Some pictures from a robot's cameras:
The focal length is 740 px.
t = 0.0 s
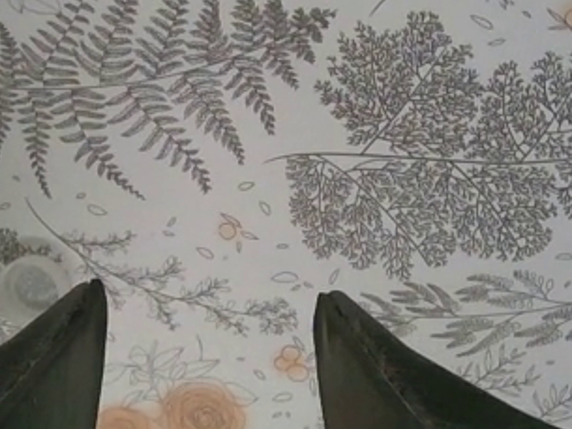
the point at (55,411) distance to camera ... 10.0 centimeters.
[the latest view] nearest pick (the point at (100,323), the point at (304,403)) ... The point at (100,323).
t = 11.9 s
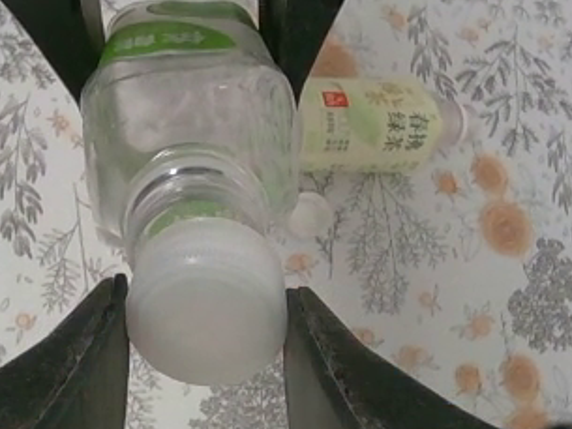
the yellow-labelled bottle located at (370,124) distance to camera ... 47.8 centimeters.
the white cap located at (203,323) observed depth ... 14.1 centimeters.
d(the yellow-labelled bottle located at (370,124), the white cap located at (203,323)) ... 35.3 centimeters.
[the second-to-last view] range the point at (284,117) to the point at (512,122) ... 8.9 centimeters.
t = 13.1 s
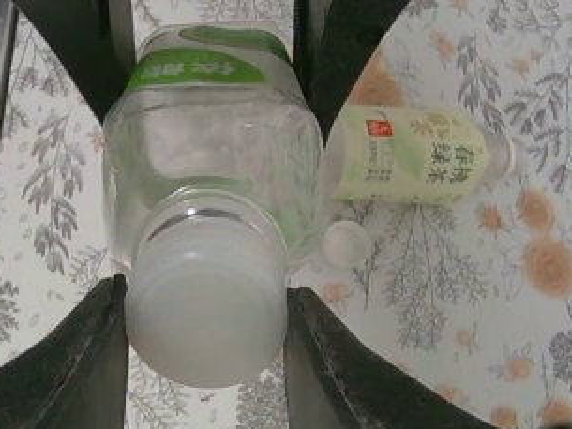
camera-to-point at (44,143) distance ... 46.2 centimeters.
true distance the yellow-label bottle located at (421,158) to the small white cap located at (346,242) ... 7.4 centimeters.
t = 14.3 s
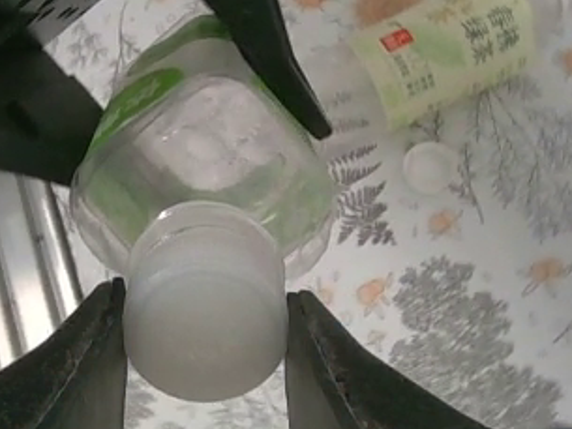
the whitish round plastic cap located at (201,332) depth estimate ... 13.4 centimeters.
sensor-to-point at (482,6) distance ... 42.5 centimeters.
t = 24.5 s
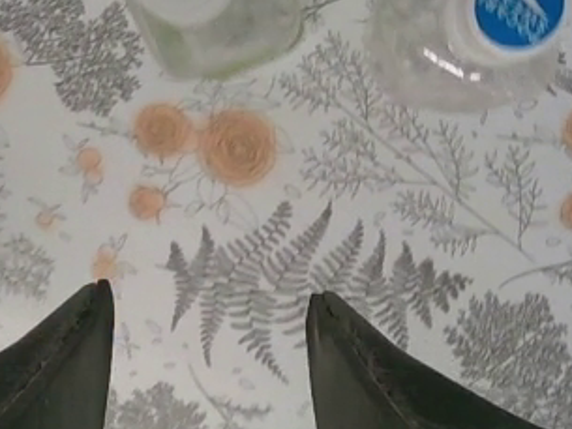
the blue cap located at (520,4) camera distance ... 21.0 centimeters.
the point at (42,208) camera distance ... 39.3 centimeters.
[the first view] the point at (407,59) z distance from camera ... 29.3 centimeters.
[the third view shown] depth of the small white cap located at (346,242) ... 49.5 centimeters.
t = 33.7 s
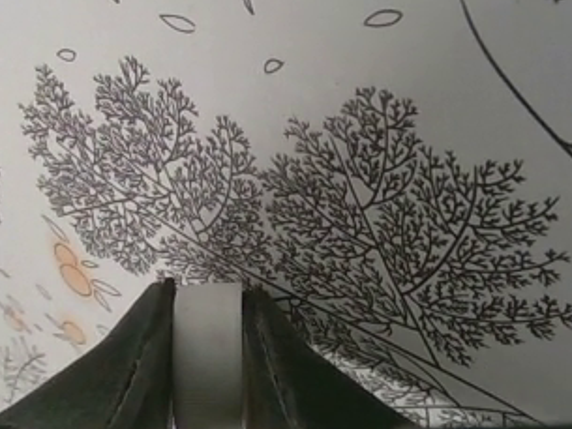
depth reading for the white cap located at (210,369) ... 13.1 centimeters.
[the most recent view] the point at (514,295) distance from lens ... 11.3 centimeters.
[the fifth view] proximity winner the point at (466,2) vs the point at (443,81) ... The point at (466,2).
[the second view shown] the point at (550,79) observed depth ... 61.0 centimeters.
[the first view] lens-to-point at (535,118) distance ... 29.5 centimeters.
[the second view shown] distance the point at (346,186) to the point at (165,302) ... 38.9 centimeters.
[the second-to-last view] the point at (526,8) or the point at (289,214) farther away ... The point at (289,214).
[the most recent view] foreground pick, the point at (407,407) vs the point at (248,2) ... The point at (248,2).
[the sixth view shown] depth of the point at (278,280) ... 14.3 centimeters.
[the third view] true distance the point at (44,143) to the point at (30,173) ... 2.2 centimeters.
